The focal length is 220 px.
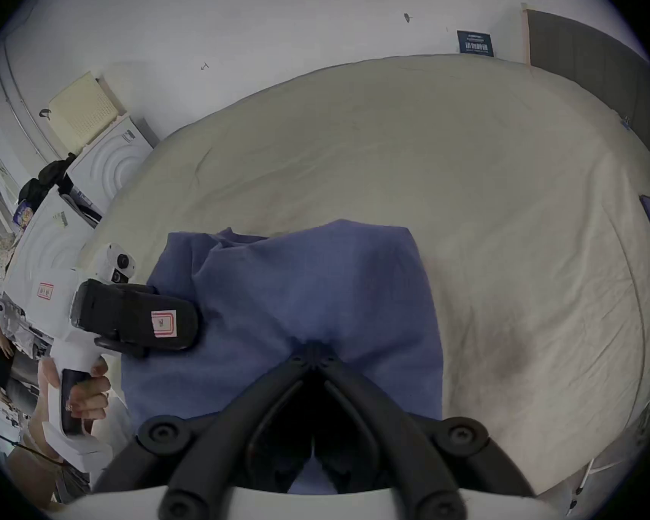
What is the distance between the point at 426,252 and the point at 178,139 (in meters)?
1.068

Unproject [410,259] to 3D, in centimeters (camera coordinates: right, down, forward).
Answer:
(5.2, 0.0, 12.7)

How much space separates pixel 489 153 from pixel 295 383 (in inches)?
10.61

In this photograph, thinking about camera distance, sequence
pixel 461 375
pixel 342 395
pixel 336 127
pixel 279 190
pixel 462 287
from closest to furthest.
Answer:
1. pixel 342 395
2. pixel 461 375
3. pixel 462 287
4. pixel 279 190
5. pixel 336 127

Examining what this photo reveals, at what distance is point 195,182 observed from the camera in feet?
1.058

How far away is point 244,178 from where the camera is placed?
0.883 feet

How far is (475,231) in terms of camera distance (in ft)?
0.462

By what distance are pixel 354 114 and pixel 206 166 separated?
0.285 meters

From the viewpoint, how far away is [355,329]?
0.113 m

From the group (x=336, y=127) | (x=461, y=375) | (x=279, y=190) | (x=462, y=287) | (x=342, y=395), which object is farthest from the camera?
(x=336, y=127)

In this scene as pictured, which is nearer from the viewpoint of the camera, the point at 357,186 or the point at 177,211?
the point at 357,186

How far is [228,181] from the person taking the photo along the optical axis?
281 mm

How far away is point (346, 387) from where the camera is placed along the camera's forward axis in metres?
0.071

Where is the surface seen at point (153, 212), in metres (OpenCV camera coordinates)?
(-0.342, -0.093, 0.334)

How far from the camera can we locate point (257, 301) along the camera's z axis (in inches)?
5.28

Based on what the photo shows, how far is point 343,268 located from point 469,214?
11.9cm

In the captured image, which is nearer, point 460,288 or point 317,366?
point 317,366

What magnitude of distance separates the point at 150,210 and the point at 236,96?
2.894ft

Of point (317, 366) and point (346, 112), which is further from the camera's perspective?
point (346, 112)

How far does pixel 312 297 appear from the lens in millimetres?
121

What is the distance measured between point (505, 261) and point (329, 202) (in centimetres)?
15.8

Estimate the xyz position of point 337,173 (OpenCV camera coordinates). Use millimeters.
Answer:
(14, -91, 216)

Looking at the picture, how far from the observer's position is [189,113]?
895mm
